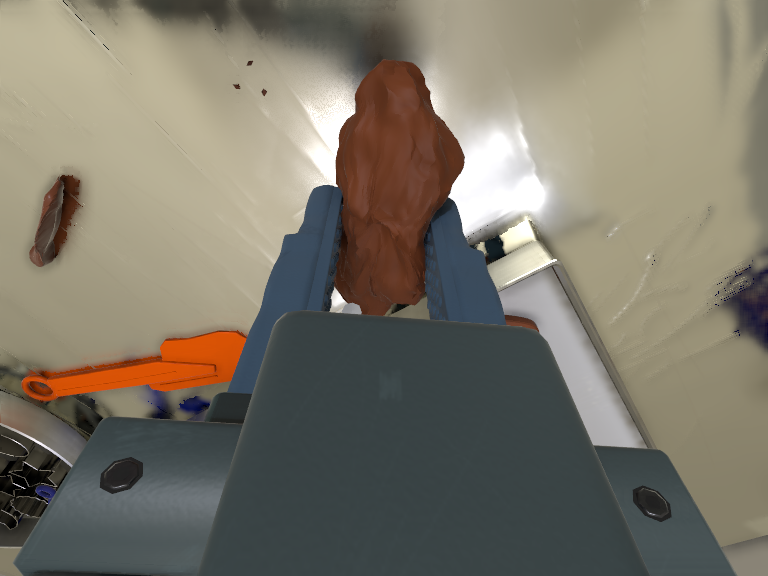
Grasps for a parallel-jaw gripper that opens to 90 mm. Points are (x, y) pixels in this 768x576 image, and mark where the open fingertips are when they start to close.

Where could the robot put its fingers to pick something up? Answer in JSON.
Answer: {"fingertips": [[31, 216], [76, 238]]}

